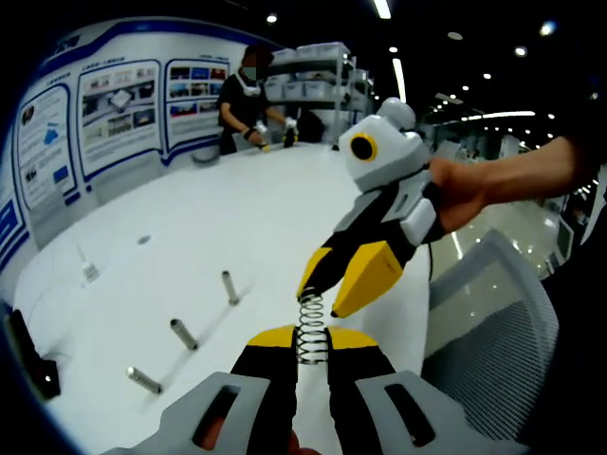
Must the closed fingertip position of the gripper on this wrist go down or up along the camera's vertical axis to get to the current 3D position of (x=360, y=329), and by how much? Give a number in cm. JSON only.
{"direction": "down", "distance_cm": 7.0}

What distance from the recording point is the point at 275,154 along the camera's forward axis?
1.201 meters

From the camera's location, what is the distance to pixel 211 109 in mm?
1957

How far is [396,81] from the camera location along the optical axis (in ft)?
14.017

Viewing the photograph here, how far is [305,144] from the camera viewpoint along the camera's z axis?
1605 millimetres

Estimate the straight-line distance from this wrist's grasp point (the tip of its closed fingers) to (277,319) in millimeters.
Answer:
150

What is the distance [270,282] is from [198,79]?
100.32 inches

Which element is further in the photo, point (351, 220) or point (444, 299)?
point (444, 299)

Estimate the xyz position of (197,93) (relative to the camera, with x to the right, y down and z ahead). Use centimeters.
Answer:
(-127.1, -162.0, 167.3)

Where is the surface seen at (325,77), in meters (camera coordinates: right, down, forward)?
(0.345, -2.835, 2.870)

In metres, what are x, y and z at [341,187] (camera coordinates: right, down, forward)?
(0.124, -0.160, 0.694)

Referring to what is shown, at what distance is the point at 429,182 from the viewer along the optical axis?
0.446ft

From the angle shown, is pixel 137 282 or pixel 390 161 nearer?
pixel 390 161

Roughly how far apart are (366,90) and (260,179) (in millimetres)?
3060

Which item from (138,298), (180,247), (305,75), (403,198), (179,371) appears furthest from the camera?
(305,75)

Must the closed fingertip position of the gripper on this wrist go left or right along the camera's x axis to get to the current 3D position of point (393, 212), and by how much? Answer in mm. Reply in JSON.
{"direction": "right", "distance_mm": 57}

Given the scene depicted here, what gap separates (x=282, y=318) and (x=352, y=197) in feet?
1.514

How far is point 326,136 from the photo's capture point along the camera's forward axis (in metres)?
2.194

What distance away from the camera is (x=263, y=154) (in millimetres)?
1206

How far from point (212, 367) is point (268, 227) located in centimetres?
31.8

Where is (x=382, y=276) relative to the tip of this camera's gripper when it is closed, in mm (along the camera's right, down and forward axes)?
(42, -32, -1)

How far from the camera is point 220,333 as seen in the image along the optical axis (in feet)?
0.723

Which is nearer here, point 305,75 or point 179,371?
point 179,371

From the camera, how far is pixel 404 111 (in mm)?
144

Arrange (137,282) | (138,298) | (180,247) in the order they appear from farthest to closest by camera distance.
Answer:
(180,247)
(137,282)
(138,298)

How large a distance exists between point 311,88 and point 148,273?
8.433 ft

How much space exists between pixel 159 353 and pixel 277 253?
0.265 m
